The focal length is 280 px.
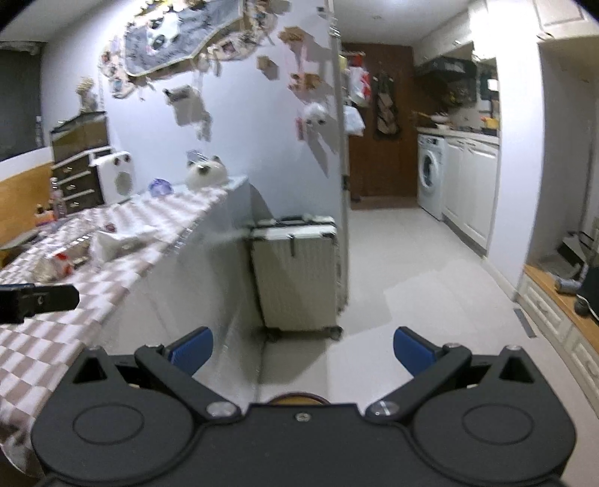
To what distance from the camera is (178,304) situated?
0.521 meters

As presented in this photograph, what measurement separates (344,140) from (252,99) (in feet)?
1.454

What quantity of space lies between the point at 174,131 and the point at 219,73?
0.339m

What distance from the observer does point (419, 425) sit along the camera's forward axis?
1.88 inches

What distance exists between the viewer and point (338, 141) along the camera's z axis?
111.0cm

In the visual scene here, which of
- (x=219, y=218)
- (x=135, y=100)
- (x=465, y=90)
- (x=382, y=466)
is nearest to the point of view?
(x=382, y=466)

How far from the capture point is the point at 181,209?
759mm

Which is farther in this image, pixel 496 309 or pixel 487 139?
pixel 487 139

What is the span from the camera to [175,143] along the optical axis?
1.128 metres

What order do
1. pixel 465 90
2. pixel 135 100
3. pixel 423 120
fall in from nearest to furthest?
1. pixel 135 100
2. pixel 465 90
3. pixel 423 120

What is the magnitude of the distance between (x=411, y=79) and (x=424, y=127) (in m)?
0.635

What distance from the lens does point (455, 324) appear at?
1.275 metres

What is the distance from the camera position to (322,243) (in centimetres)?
107.8

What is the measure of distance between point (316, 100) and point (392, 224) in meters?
1.765

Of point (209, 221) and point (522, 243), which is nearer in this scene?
point (209, 221)

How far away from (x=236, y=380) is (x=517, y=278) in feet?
5.229

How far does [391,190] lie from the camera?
3.232 m

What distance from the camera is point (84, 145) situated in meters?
0.917

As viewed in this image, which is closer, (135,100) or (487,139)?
(135,100)

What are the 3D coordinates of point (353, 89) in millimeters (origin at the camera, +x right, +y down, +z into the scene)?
(492, -1766, 2461)

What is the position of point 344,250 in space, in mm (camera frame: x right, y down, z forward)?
(189, -50, 1355)

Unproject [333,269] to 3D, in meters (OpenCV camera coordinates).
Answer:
(0.110, 0.035, 1.132)

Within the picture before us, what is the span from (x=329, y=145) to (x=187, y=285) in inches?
33.57
